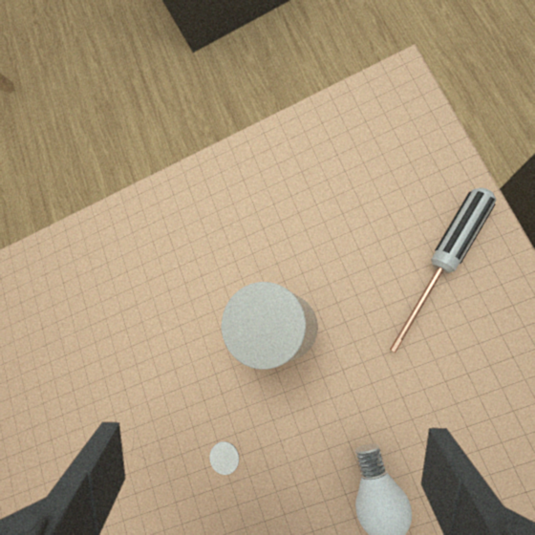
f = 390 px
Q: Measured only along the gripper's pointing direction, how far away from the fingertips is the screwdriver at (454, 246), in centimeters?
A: 15.0 centimeters.
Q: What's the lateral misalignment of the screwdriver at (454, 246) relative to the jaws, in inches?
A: 4.9 inches to the right.
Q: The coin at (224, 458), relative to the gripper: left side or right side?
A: Left.
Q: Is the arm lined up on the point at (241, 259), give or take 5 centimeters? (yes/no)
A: Yes.
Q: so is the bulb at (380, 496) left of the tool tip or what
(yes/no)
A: No.
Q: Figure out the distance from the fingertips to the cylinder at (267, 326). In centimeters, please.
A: 9.9 centimeters.
